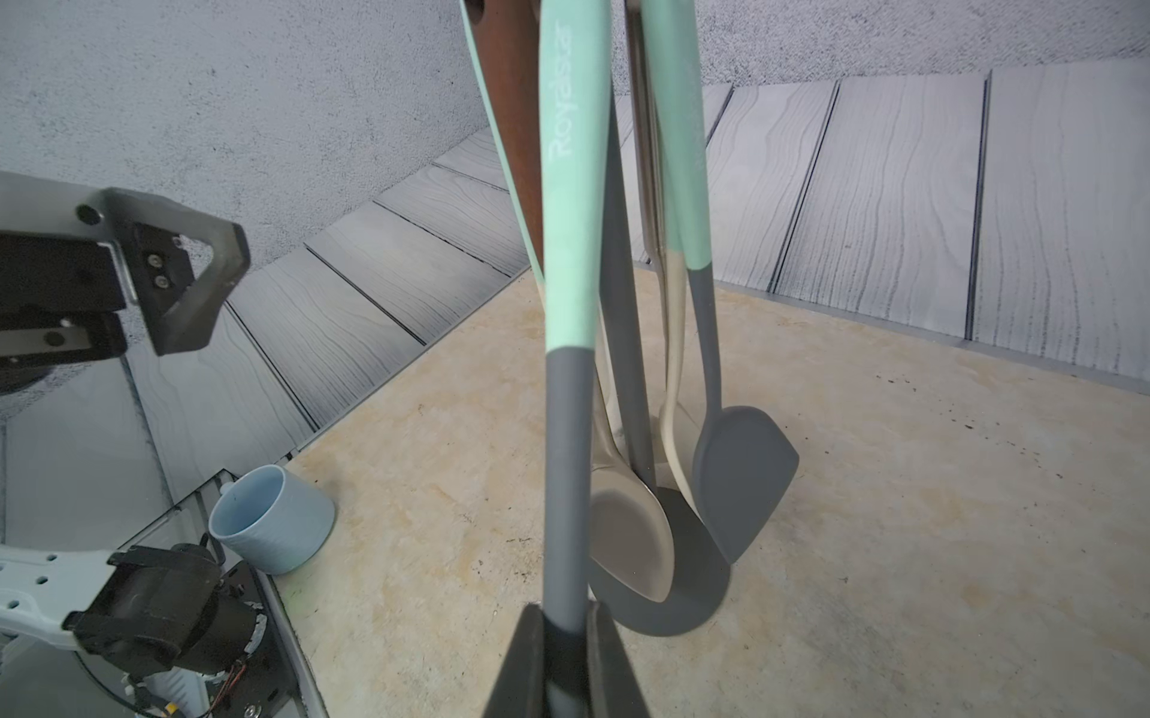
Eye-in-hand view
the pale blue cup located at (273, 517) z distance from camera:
44.9 centimetres
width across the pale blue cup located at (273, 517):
12.9 centimetres
